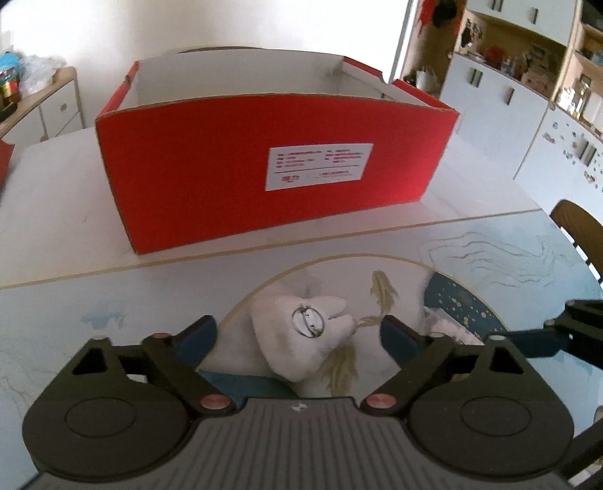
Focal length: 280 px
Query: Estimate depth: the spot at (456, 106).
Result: 74.1 in
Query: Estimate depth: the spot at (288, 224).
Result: 8.9 in
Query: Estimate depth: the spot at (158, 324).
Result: 6.0 in
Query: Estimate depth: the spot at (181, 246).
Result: 7.7 in
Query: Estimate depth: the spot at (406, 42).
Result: 83.2 in
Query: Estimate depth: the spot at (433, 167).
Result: 9.7 in
